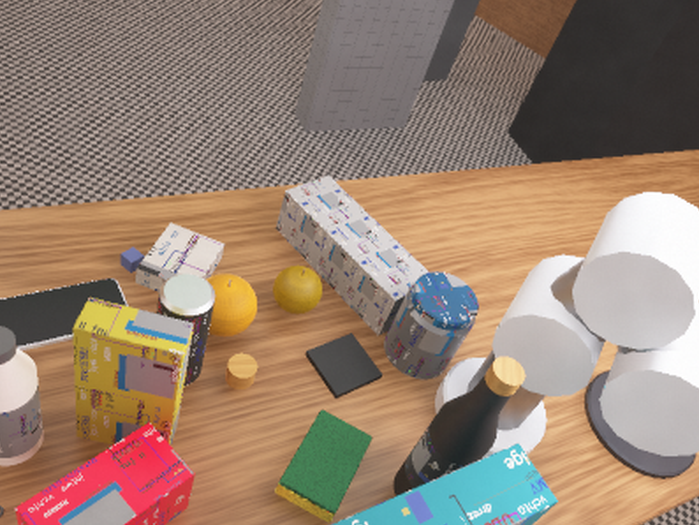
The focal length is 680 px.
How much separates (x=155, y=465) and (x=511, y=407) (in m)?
0.378

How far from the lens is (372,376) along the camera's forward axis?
812 mm

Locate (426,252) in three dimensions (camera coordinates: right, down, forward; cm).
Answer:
(11.6, -1.4, 100.5)

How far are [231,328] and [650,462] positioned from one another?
54.2 cm

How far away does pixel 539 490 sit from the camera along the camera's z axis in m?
0.546

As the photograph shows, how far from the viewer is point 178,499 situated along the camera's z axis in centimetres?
61.9

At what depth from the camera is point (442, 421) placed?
0.628 m

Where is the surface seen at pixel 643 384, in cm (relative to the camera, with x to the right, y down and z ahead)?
(25.9, 10.8, 58.3)

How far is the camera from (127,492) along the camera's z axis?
579mm

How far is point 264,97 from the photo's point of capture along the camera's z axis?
2.620 meters

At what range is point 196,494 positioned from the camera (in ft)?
2.192

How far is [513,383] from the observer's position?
0.566 metres

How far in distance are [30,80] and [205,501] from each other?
206.8cm

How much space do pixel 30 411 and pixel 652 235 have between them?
1.838ft

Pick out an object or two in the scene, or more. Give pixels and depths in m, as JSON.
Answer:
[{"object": "tile", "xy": [344, 365], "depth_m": 0.812}, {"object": "box", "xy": [178, 258], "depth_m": 0.833}, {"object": "bottle", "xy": [2, 399], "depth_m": 0.566}]
